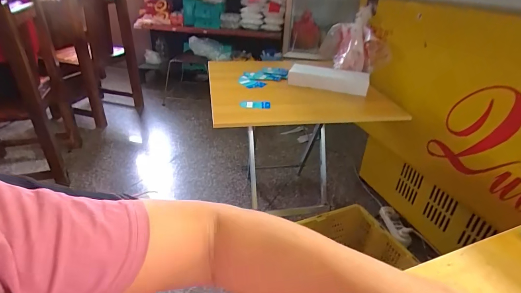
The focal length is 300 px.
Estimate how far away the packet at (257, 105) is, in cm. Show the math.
Edges: (239, 105), (270, 105)
True span ≈ 9.7 cm
Span in pixels = 270 − 239 = 31 px
Depth = focal length × true span ÷ span in pixels = 300 × 9.7 ÷ 31 = 93.9 cm
